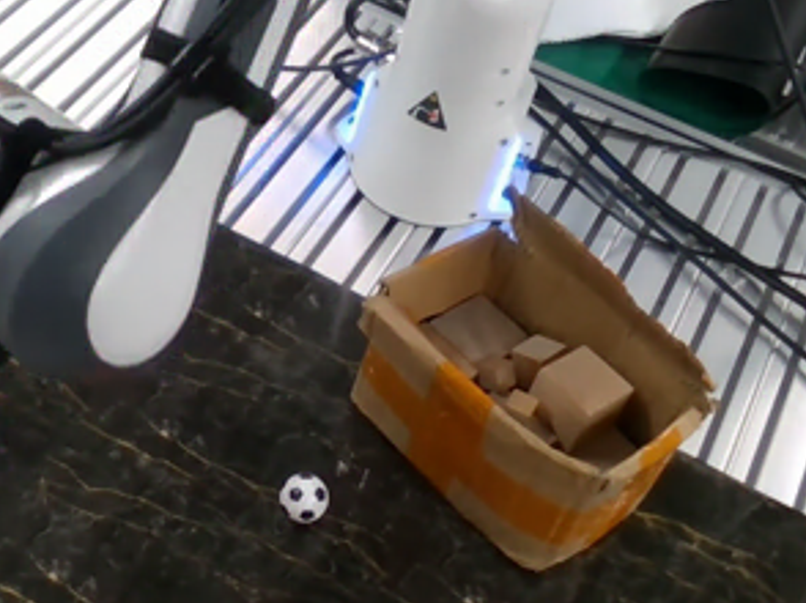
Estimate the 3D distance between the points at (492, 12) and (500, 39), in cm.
2.8
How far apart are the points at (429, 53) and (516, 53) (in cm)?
7.0
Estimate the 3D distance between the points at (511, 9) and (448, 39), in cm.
5.6
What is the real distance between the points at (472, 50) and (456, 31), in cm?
2.1
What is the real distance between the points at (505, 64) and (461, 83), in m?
0.038
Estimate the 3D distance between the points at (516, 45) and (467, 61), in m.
0.040
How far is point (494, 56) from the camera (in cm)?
98.9
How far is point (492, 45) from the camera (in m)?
0.980
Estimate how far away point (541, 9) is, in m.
0.969
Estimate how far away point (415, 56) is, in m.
1.025
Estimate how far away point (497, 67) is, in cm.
99.9
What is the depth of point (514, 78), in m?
1.019
